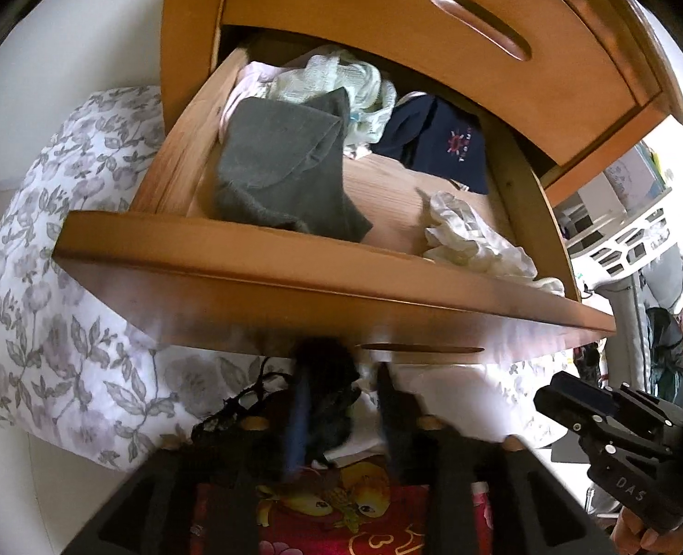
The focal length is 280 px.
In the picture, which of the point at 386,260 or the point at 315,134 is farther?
the point at 315,134

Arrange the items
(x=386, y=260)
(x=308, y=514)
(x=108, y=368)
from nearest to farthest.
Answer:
1. (x=386, y=260)
2. (x=308, y=514)
3. (x=108, y=368)

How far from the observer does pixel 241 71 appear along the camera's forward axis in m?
0.180

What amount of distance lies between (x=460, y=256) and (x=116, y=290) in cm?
21.4

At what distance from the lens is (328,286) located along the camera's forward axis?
8.1 cm

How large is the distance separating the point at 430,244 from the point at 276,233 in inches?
6.95

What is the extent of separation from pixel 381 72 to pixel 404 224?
0.147 m

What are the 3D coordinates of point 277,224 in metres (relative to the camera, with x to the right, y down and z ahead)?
(-0.030, -0.025, 0.130)

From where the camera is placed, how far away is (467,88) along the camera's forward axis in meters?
0.186

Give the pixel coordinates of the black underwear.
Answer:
[331, 396]

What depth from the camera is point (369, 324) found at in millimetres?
113

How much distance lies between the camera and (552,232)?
0.244m

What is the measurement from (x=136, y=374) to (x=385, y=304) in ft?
1.020

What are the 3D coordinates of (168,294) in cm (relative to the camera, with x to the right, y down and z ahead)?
(-5.9, 0.5, 8.3)

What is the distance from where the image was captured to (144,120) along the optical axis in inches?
14.86

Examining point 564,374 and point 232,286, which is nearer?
point 232,286

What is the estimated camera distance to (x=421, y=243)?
9.24 inches

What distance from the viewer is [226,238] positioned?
0.243 feet
